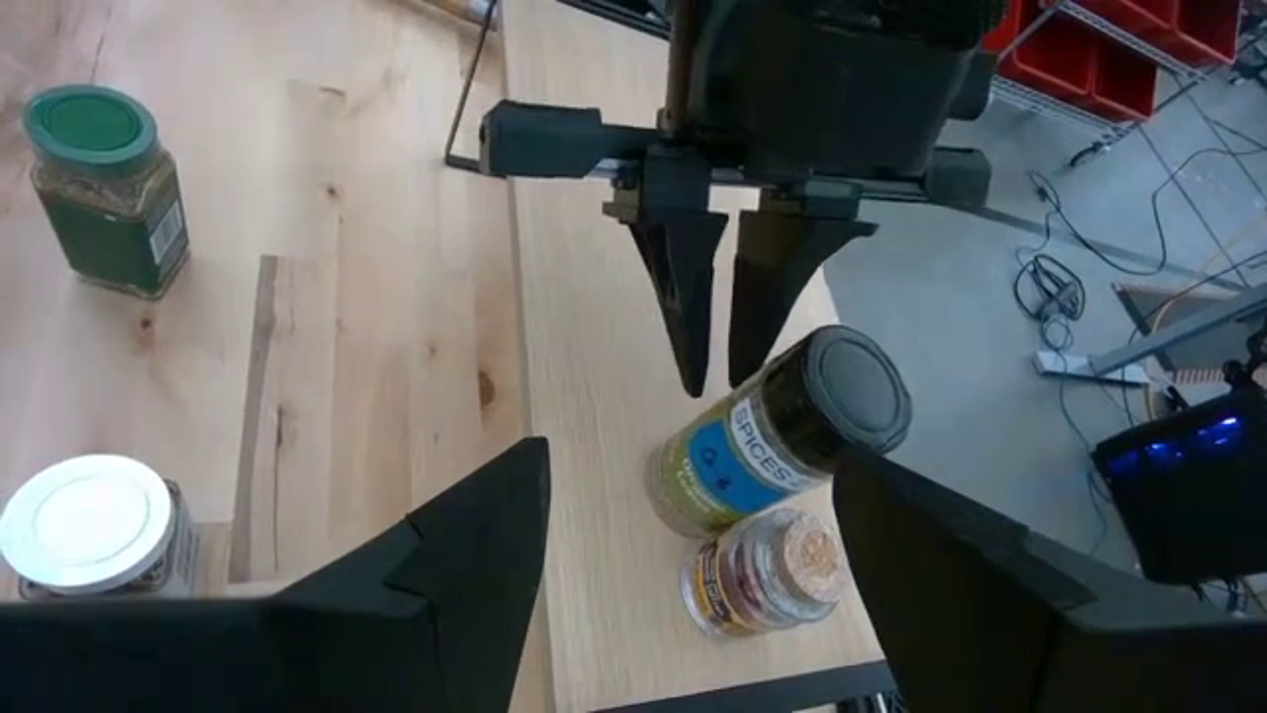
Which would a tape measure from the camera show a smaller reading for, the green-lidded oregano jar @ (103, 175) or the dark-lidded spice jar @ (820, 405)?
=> the dark-lidded spice jar
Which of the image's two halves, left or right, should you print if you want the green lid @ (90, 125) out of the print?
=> right
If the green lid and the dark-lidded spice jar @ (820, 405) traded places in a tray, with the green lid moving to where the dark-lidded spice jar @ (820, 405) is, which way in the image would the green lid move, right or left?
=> right
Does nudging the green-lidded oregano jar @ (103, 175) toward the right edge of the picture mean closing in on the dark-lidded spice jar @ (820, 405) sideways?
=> yes
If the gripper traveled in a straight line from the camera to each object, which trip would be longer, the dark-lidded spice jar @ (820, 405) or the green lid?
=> the green lid
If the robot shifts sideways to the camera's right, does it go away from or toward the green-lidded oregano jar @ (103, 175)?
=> away from
